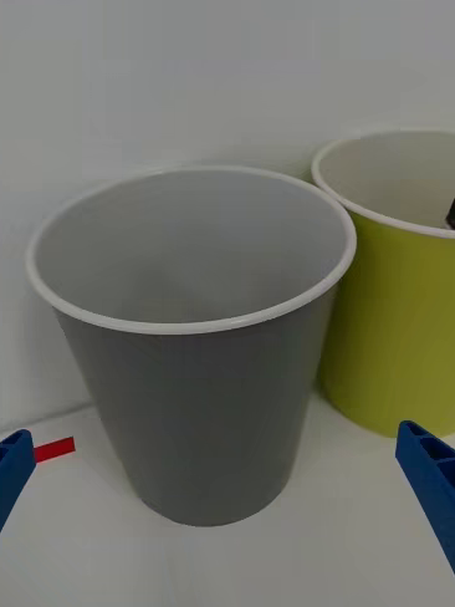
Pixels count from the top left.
The spot at (x=169, y=600) lies at roughly 13.7 in from the camera.
The spot at (x=203, y=116) lies at roughly 15.2 in from the camera.
The spot at (x=413, y=106) lies at roughly 17.8 in from the camera.
The spot at (x=47, y=559) lies at roughly 14.7 in from the camera.
The spot at (x=256, y=56) lies at roughly 14.8 in from the camera.
The spot at (x=110, y=481) lies at roughly 16.8 in from the camera.
From where the picture was taken, the spot at (x=108, y=97) is about 13.9 in away.
In the real scene, the spot at (x=169, y=600) and the spot at (x=47, y=559) are separated by 4.0 in, point to point.
